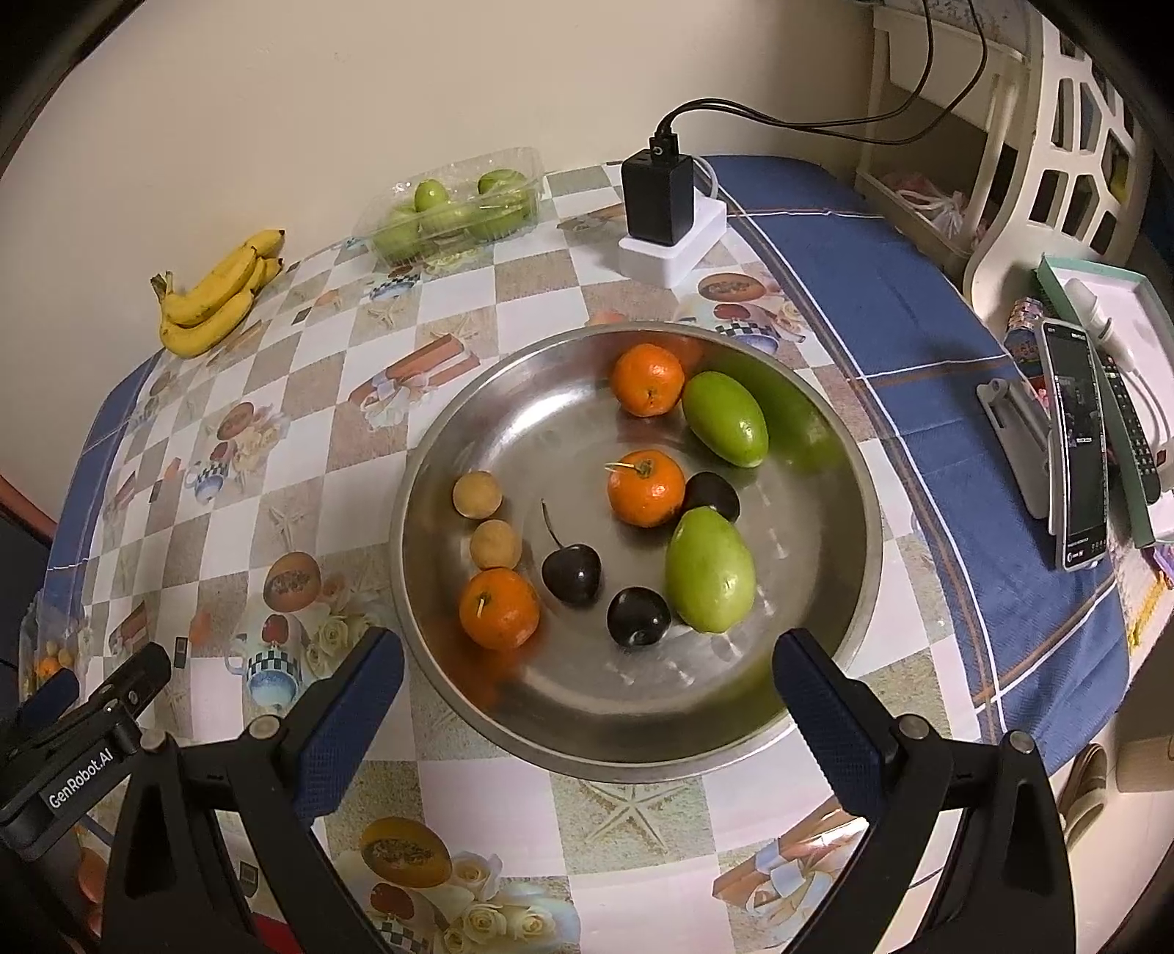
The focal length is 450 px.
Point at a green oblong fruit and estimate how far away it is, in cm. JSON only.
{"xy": [723, 412], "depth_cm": 21.3}
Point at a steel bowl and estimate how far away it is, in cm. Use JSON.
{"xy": [585, 707], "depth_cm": 18.8}
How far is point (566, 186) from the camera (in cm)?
40.7
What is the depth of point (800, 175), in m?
0.392
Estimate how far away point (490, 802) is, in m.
0.171
